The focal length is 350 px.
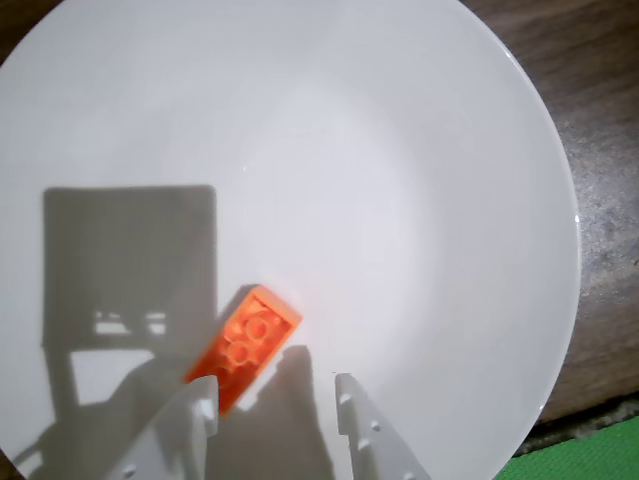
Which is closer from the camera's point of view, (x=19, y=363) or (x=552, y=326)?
(x=552, y=326)

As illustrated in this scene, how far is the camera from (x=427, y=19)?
107mm

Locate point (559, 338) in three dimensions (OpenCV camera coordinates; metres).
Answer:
(0.076, 0.021, 0.098)

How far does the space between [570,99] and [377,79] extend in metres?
0.07

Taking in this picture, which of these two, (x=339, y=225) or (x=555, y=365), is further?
(x=339, y=225)

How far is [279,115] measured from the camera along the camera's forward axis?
0.13m

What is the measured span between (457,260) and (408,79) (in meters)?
0.06

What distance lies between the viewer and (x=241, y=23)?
0.12 m

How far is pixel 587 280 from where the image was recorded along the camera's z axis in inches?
4.64

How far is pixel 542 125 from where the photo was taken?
4.06 inches

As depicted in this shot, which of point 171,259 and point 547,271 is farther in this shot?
point 171,259

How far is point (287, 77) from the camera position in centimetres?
12.6

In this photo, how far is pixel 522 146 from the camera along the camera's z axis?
10.5 cm

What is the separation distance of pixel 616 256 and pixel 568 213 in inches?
1.40

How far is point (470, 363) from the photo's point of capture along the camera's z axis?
4.19 inches

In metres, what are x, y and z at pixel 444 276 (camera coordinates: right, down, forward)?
(0.051, 0.005, 0.115)

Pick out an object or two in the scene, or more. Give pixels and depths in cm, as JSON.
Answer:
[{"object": "plate", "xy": [418, 150], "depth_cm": 12.0}, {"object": "orange lego block", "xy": [245, 345], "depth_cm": 11.5}]

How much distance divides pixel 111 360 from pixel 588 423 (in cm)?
16.7
